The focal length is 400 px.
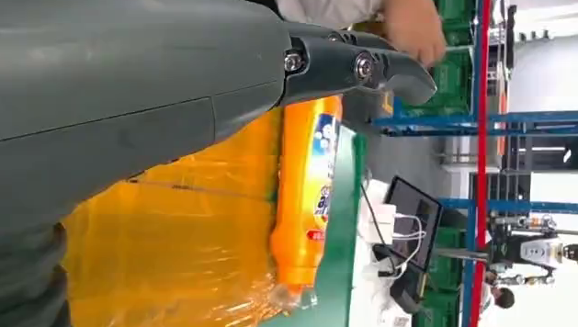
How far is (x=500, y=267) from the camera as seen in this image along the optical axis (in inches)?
116.32

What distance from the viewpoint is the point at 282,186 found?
0.479 metres

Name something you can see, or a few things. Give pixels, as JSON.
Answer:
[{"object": "yellow sheet", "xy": [177, 268]}]

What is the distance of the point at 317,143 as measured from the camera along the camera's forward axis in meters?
0.468

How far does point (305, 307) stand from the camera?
579mm

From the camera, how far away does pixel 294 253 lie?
0.479 meters
